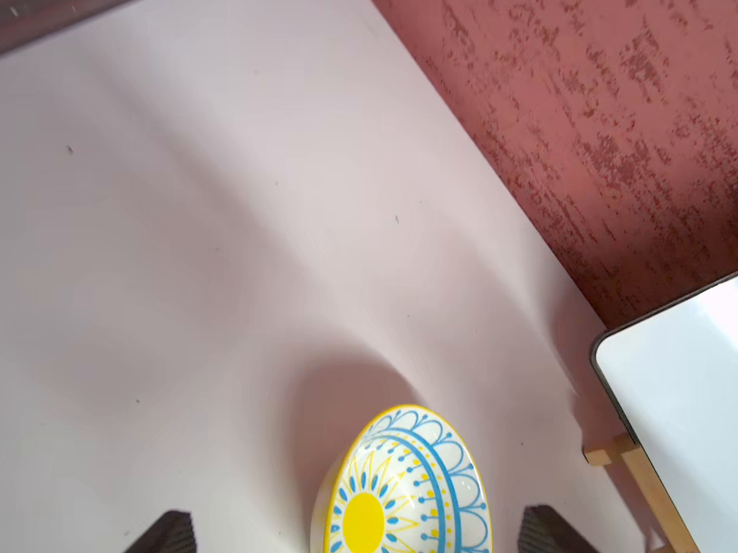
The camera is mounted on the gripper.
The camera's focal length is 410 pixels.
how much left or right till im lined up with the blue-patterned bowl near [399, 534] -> 2.6 centimeters right
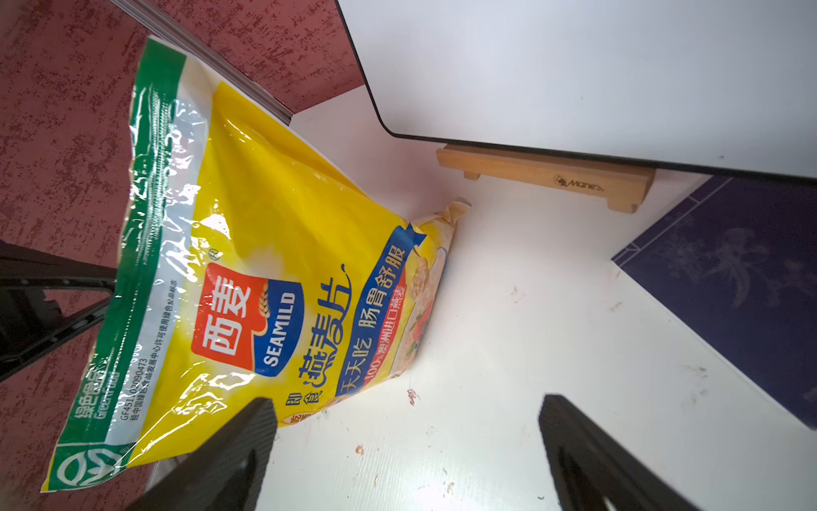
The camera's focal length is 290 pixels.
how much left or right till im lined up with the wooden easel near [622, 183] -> 15.6 centimeters right
